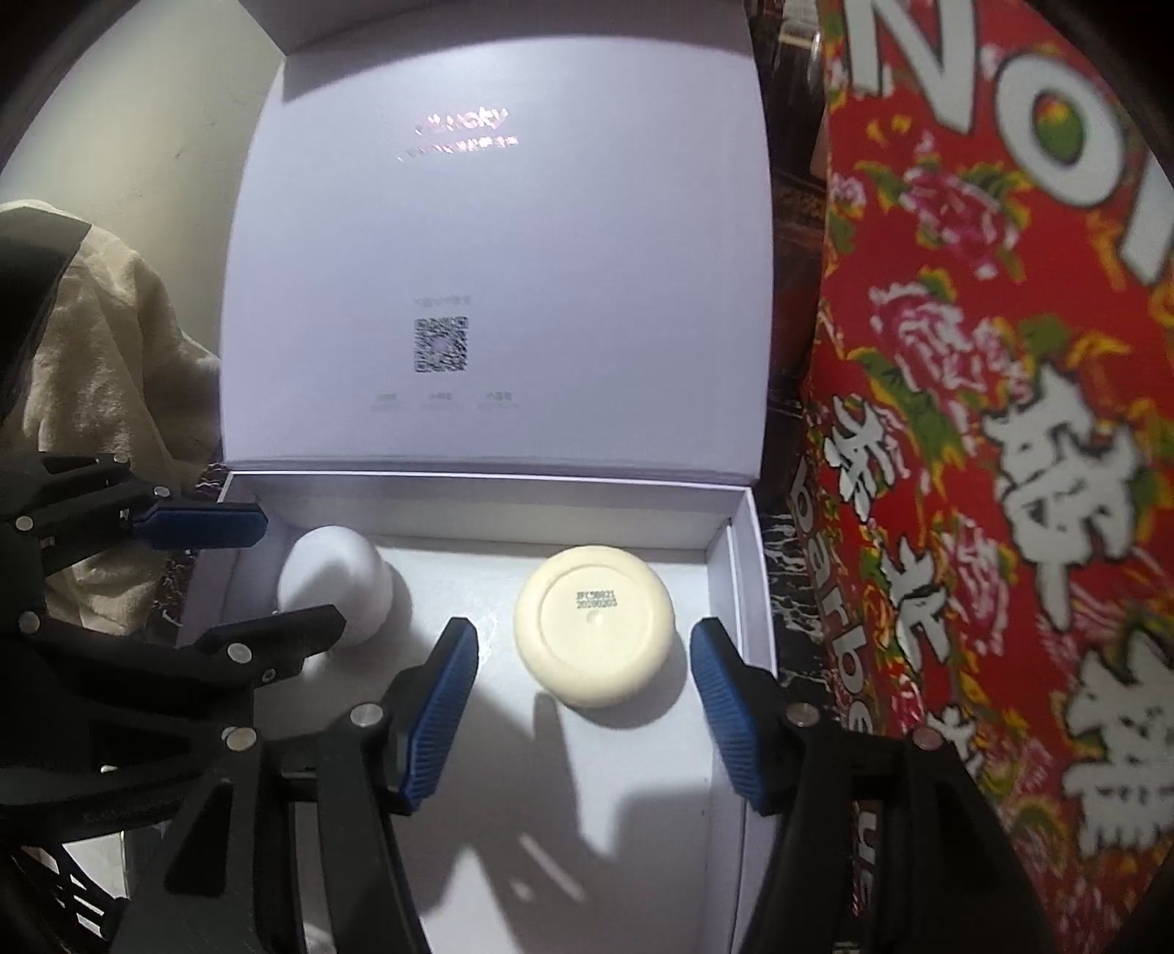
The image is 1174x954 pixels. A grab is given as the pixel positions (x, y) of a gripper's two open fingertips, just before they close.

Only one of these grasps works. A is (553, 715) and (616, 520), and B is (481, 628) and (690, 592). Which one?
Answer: B

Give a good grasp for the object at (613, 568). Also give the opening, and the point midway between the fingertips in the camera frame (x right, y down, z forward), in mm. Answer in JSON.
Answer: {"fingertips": [[493, 627], [688, 652]], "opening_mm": 74, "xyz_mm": [3, 50, 163]}

